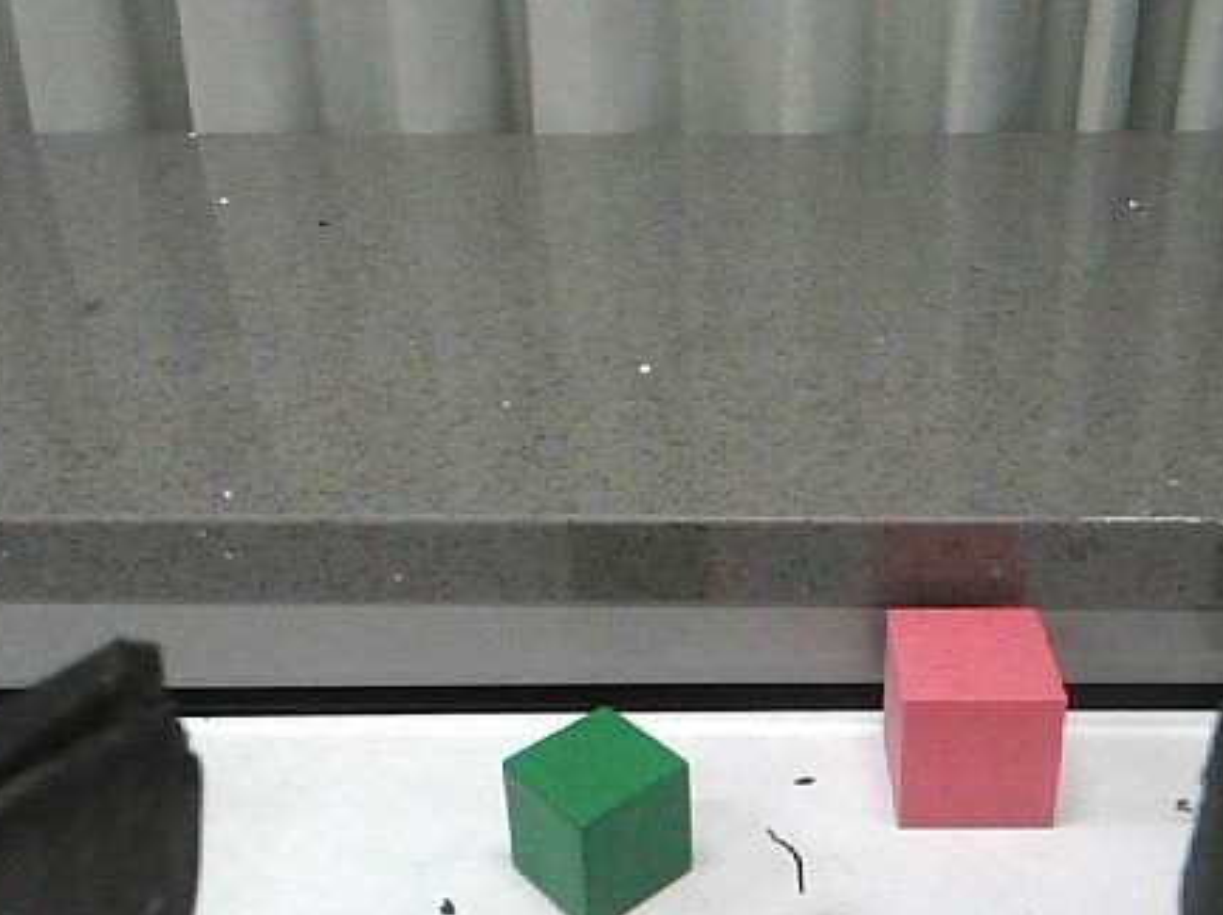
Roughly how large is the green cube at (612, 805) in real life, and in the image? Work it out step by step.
True span ≈ 7.3 cm
Edge pixels: (518, 865), (683, 761)
Apparent span = √((683 - 518)² + (865 - 761)²) = 195 px
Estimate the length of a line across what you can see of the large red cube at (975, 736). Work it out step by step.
True span ≈ 8.2 cm
Edge pixels: (975, 608), (975, 826)
Apparent span = 826 - 608 = 218 px
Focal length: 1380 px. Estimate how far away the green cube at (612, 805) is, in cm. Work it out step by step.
Distance from the camera = focal length · true span / apparent span = 1380 · 7.3 / 195 = 51.7 cm
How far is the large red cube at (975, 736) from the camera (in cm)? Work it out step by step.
Distance from the camera = focal length · true span / apparent span = 1380 · 8.2 / 218 = 51.9 cm
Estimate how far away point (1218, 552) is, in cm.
55.2
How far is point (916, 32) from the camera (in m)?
1.084
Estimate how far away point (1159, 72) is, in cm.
110.4
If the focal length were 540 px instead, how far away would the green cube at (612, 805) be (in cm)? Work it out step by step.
Distance from the camera = focal length · true span / apparent span = 540 · 7.3 / 195 = 20.2 cm
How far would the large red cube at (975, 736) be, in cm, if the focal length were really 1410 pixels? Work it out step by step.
Distance from the camera = focal length · true span / apparent span = 1410 · 8.2 / 218 = 53.0 cm
